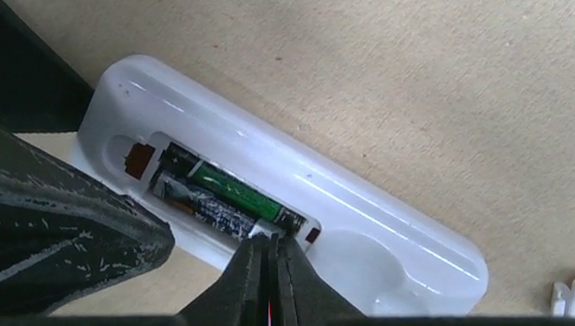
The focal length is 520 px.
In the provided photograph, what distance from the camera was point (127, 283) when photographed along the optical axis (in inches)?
7.58

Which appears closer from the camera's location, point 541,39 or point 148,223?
point 148,223

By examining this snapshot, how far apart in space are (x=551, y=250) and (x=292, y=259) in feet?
0.32

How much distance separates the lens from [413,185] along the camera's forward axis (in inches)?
6.48

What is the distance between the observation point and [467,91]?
15.2cm

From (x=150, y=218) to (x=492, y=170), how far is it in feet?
0.34

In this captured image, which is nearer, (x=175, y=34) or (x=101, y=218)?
(x=101, y=218)

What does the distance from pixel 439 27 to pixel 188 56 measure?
7.6 centimetres

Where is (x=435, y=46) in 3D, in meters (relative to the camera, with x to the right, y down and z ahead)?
(0.043, -0.034, 0.149)

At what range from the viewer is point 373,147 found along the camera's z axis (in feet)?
0.53

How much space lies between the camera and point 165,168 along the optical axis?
0.497 ft

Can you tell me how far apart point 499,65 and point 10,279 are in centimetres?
13.6

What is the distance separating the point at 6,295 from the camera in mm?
105

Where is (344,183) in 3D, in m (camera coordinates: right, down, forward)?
(0.017, 0.006, 0.152)

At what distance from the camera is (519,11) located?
14.3cm

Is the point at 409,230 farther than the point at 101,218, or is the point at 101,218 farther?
the point at 409,230

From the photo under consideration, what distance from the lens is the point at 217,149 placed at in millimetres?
147

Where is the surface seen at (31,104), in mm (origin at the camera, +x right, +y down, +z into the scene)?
(-75, -17, 147)

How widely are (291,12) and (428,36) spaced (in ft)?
0.13

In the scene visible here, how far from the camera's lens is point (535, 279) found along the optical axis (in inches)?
6.69

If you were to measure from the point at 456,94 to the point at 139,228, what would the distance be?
3.85 inches
